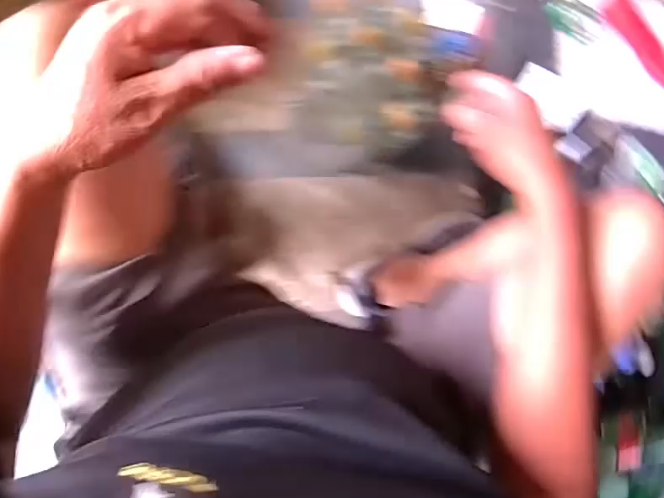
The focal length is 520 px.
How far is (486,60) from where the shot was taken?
87.6 centimetres

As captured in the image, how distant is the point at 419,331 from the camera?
0.526m

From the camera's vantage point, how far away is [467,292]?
0.525m

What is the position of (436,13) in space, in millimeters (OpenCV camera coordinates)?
(211, -414, 866)

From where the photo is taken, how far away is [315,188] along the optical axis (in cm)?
86.7

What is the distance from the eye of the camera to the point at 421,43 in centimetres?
70.7

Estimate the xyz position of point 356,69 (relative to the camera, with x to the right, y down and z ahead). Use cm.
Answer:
(4.2, -24.8, 70.2)

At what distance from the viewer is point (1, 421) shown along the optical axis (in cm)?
29.5

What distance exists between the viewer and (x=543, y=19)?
87.5 cm

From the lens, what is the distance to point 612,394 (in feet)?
2.822

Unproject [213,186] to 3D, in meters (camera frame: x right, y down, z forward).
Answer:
(-0.193, -0.102, 0.832)

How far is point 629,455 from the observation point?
2.705 feet
